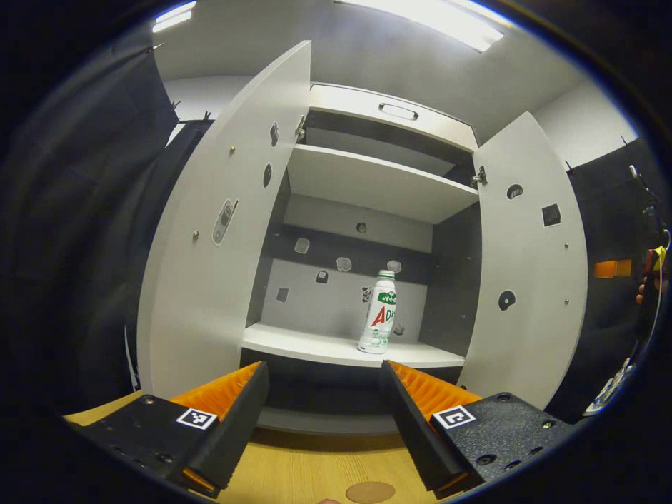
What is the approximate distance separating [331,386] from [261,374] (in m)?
0.60

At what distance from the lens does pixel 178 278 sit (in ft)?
0.51

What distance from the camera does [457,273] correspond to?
1.871 ft

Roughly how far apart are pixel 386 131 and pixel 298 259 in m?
0.51

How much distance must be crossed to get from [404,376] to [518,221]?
0.44 metres

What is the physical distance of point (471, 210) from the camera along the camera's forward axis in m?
0.55

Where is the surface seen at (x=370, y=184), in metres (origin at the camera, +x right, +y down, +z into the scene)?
(0.096, -0.207, 0.589)

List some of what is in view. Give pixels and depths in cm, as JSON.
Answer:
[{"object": "cabinet", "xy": [370, 183], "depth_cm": 58.6}, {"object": "bottle", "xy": [377, 313], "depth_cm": 46.8}]

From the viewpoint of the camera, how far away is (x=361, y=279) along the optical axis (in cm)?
71.1

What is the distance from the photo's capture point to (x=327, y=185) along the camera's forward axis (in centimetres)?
64.0

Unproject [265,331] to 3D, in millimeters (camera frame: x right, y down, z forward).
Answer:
(-170, 219, 503)

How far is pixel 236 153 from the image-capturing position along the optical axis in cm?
21.0

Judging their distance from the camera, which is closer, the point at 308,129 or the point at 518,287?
the point at 518,287

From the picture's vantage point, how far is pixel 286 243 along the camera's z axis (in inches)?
27.58

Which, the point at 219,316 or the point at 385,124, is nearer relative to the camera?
the point at 219,316

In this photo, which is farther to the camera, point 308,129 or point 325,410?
point 308,129

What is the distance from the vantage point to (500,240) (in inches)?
15.97

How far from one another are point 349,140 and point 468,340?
70.5cm
